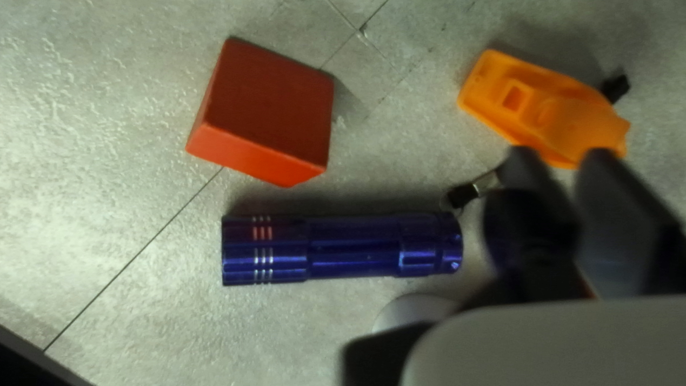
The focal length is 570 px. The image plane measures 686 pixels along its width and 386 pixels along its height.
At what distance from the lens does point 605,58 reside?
8.71 inches

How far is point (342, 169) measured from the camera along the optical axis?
21.6 cm

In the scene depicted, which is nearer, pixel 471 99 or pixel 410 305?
pixel 471 99

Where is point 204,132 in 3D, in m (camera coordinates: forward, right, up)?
(0.166, -0.040, 0.018)

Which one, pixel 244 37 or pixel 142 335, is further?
pixel 142 335

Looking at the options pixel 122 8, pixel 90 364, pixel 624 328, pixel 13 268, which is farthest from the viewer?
pixel 90 364

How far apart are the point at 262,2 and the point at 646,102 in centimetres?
15.5

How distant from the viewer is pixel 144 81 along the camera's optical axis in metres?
0.190

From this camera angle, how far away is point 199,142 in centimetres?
18.1

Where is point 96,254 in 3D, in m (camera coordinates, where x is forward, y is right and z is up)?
(0.209, -0.090, -0.022)

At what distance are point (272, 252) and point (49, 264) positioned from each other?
83 millimetres

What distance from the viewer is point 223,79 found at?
0.577ft

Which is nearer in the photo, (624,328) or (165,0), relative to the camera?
(624,328)

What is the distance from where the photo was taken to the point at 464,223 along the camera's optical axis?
0.237 metres

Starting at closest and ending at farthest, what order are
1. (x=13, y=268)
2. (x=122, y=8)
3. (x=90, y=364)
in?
(x=122, y=8)
(x=13, y=268)
(x=90, y=364)

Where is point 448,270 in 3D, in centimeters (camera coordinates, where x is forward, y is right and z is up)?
(21.6, 3.9, -2.8)

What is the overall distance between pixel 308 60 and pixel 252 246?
67 millimetres

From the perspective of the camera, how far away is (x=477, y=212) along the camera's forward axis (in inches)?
9.27

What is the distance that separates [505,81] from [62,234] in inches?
6.46

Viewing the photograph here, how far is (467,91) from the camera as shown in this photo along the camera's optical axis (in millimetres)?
209

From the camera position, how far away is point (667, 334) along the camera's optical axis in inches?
3.09

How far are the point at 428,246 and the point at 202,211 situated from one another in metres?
0.083
